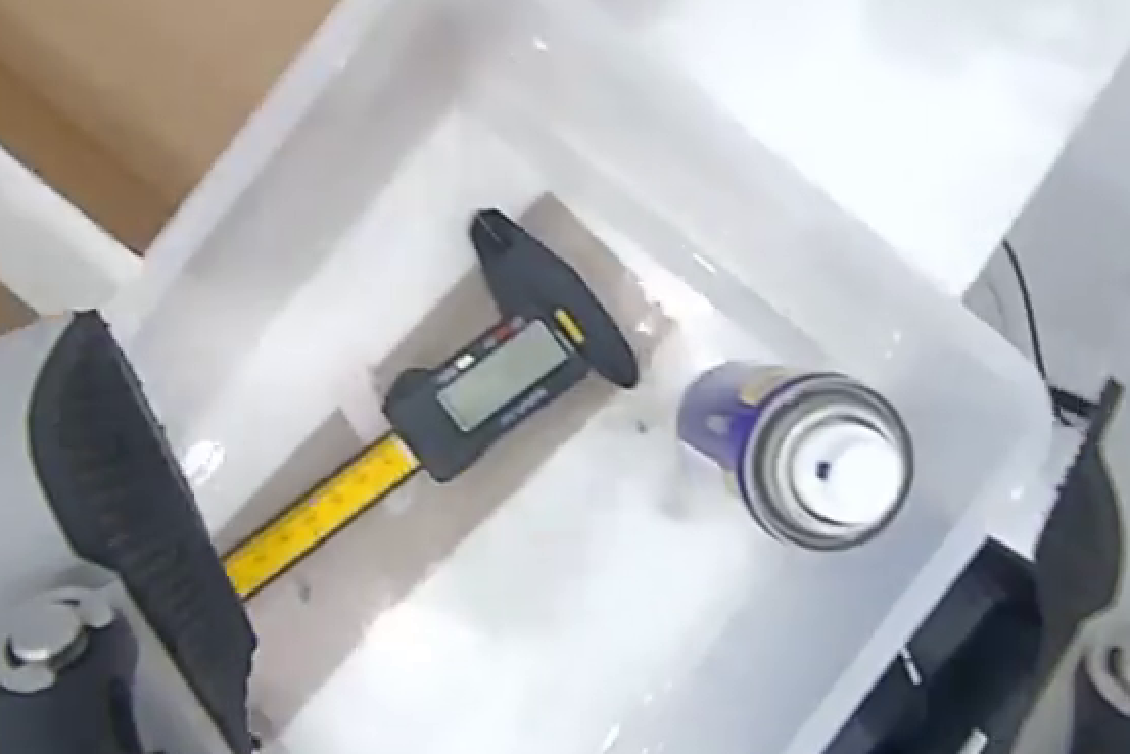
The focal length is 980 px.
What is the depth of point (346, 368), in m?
0.316
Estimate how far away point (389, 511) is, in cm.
31.7
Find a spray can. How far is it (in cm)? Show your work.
Pixel: (822, 462)
Endpoints: (740, 498), (863, 384)
Size in pixels = sqrt((863 - 740)^2 + (498 - 384)^2) = 168 px
Physical size ≈ 4.0 cm
Distance = focal length * physical size / size in pixels = 980 * 4.0 / 168 = 23.3 cm
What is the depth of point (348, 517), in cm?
30.7
